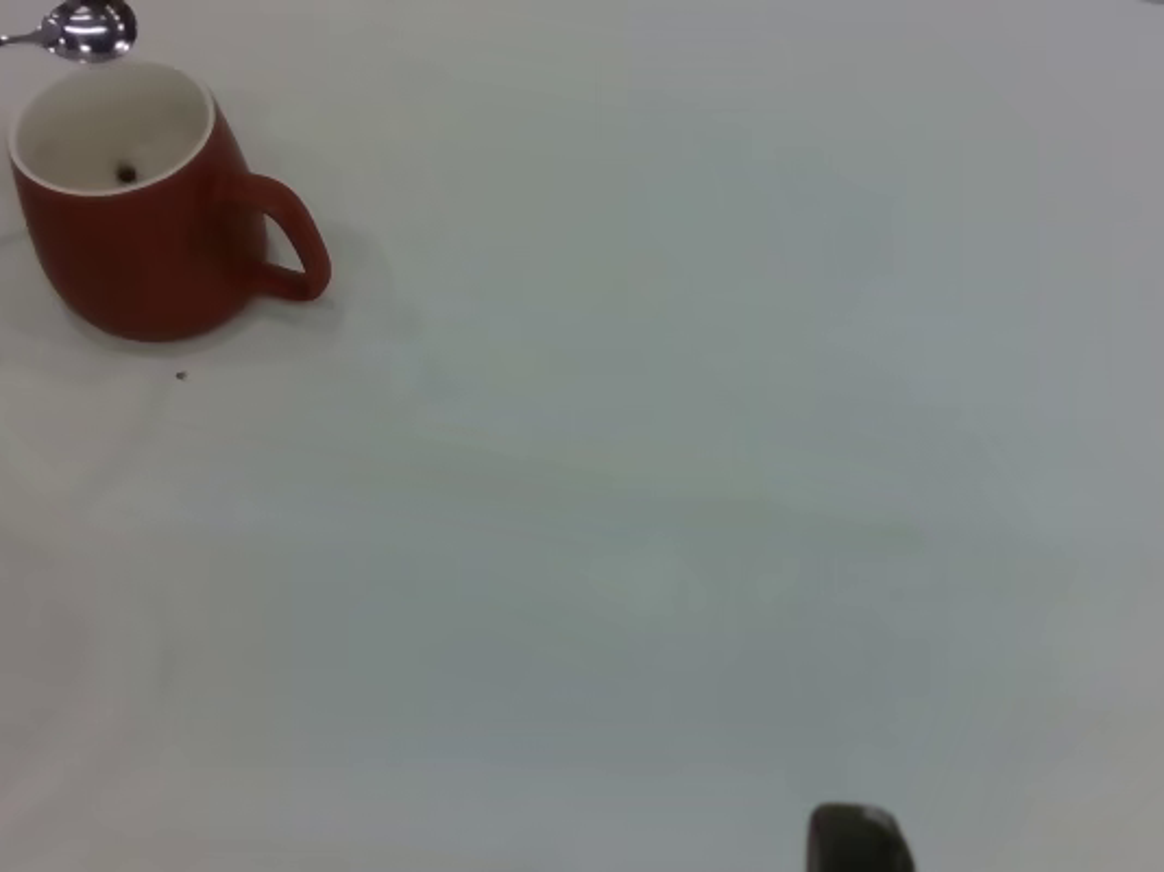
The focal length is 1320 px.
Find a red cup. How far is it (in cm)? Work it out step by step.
Position in the image: (140, 229)
Edge pixels: (32, 234), (247, 169)
Span in pixels = √((247 − 32)² + (234 − 169)²) = 225 px
Real span ≈ 8.8 cm
Distance from the camera = focal length × real span ÷ span in pixels = 1320 × 8.8 ÷ 225 = 51.6 cm
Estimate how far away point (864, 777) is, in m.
0.488
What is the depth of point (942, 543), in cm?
54.0
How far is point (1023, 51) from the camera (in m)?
0.694
